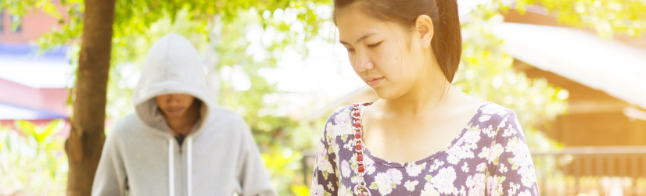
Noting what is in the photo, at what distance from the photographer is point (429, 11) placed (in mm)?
1327

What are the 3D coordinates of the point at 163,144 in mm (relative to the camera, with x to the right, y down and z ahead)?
(-681, 202, 2885)

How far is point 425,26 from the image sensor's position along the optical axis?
1.31 meters

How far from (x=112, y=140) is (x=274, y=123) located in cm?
1285

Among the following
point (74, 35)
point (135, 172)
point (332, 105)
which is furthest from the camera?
point (332, 105)

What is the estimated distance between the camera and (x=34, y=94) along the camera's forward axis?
703 inches

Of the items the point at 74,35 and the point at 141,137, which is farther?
the point at 74,35

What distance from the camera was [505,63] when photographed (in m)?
8.86

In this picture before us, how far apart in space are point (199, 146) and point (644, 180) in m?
8.52

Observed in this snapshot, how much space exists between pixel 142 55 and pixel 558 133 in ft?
27.4

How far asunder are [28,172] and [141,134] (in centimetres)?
289

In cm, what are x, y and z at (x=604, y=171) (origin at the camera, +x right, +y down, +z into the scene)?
(545, 142, 1251)

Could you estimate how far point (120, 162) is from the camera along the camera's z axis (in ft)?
9.36

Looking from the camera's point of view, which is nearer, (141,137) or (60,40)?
(141,137)

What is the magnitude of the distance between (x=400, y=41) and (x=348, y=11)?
123 millimetres

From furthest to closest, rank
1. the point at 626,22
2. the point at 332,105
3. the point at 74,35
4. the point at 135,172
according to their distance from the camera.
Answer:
the point at 332,105 → the point at 626,22 → the point at 74,35 → the point at 135,172

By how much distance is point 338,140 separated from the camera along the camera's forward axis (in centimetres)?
144

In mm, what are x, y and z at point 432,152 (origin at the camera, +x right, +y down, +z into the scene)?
(214, 107, 1286)

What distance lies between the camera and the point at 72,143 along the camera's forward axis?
3.35 m

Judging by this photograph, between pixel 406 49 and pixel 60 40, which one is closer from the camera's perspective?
pixel 406 49

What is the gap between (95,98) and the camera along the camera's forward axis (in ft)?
11.1

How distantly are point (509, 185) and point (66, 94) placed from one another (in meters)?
13.7

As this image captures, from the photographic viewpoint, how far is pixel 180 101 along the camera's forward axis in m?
2.94
